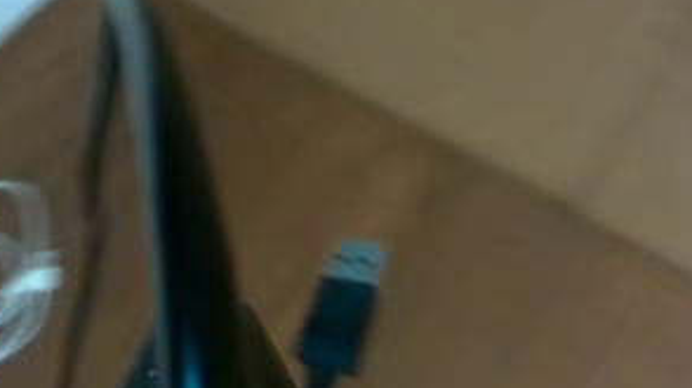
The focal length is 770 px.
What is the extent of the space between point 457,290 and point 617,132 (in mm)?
127

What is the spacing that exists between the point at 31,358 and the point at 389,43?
294 millimetres

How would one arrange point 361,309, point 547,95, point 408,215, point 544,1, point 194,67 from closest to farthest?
point 544,1 → point 547,95 → point 361,309 → point 408,215 → point 194,67

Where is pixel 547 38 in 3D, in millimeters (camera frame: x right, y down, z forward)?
(99, -79, 407)

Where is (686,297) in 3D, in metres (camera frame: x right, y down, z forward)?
(0.186, 0.056, 0.487)

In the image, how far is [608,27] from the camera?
38.0 centimetres

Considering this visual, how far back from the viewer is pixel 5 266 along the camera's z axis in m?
0.48

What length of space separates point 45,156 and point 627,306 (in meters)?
0.38

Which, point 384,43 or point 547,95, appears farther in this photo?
point 384,43

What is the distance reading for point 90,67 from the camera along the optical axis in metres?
0.56

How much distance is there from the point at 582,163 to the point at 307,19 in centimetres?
19.1

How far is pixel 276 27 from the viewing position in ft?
1.80

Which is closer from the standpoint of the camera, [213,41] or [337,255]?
[337,255]

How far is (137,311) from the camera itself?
46.8cm

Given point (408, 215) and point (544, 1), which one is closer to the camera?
point (544, 1)

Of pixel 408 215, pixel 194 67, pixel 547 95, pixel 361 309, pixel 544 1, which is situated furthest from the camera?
pixel 194 67

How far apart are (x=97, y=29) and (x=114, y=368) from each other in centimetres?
27.0

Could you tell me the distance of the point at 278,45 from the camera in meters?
0.57

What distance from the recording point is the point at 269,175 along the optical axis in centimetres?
51.6

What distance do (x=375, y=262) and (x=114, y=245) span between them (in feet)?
0.55

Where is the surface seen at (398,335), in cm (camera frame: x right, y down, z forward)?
(2.8, 8.1, 47.0)

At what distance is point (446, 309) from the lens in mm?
478

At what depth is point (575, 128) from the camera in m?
0.45
